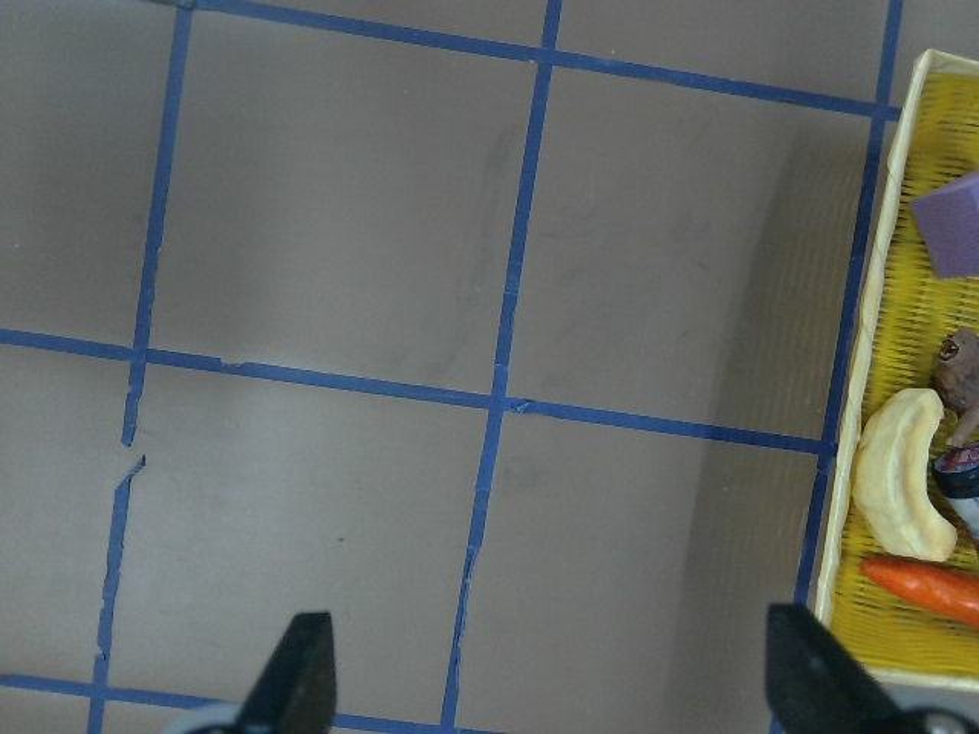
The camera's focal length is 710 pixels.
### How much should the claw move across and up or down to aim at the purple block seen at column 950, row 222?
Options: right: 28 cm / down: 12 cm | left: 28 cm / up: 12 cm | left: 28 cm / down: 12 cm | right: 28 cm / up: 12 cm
right: 28 cm / up: 12 cm

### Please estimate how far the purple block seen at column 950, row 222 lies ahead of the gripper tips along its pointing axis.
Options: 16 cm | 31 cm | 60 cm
31 cm

